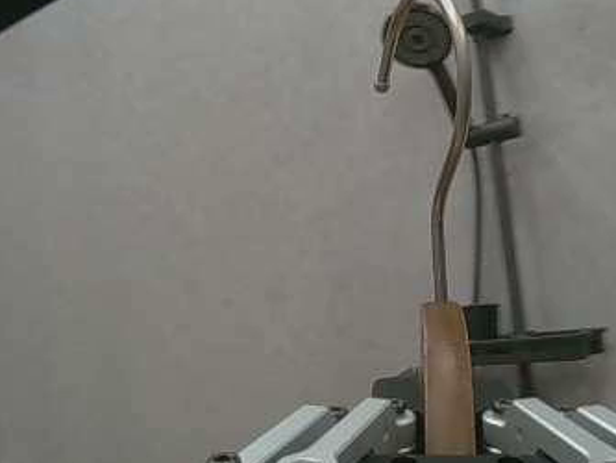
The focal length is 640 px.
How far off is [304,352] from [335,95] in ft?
1.76

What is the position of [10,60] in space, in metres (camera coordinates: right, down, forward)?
(-0.888, -0.524, 2.073)

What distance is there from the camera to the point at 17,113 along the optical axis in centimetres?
205.5

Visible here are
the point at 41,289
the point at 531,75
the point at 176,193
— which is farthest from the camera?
the point at 41,289

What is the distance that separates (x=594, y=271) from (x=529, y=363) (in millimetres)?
181

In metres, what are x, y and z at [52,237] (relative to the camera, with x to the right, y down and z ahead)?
(-0.714, 0.014, 1.962)

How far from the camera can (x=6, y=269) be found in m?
2.12

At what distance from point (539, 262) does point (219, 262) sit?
772 mm

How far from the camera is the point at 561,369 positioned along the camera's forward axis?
39.73 inches

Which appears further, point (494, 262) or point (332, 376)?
point (332, 376)

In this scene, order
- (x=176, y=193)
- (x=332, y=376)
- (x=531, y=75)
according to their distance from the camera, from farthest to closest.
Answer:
(x=176, y=193) → (x=332, y=376) → (x=531, y=75)

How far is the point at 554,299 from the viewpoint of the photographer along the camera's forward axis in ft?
3.33

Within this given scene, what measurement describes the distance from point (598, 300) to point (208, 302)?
90.7 cm

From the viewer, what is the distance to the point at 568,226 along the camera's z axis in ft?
3.27

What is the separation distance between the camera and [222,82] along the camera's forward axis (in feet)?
4.96

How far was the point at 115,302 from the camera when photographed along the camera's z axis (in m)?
1.79

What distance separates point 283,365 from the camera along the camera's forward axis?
1.41 meters

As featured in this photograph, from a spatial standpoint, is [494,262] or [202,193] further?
[202,193]

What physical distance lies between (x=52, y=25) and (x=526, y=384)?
1.63 m

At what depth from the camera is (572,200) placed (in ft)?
3.25

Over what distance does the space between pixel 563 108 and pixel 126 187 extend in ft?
3.80

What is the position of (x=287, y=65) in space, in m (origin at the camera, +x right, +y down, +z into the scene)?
(-0.040, -0.357, 1.384)

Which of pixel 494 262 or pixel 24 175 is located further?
pixel 24 175
